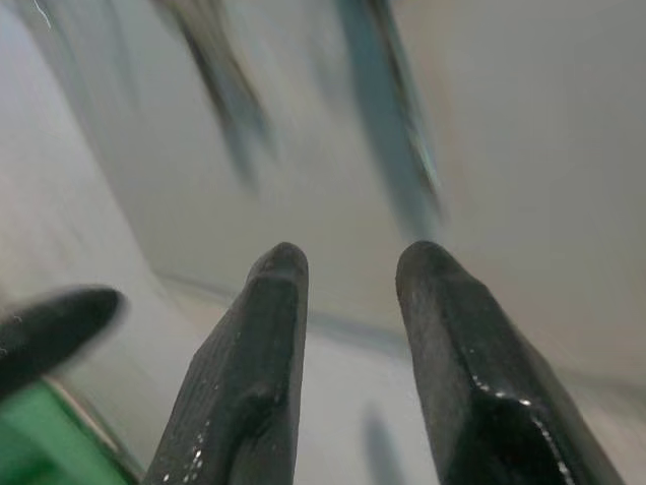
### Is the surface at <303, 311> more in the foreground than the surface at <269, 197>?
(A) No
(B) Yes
B

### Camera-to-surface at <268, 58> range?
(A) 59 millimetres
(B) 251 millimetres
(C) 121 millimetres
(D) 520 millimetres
C

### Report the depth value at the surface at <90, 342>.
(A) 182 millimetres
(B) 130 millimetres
A

